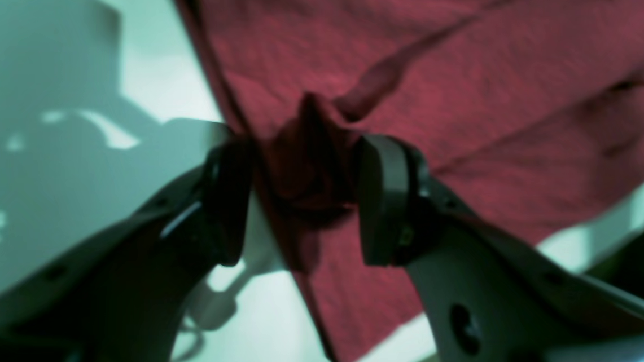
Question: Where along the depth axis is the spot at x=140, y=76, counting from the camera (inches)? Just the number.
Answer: 4.5

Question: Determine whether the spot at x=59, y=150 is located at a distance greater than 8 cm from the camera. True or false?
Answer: true

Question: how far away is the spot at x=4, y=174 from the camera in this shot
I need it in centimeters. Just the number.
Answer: 10.8

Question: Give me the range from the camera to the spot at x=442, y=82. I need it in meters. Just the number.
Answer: 0.149

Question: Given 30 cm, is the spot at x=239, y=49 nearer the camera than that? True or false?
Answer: true

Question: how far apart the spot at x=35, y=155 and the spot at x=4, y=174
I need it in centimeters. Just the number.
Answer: 1.3

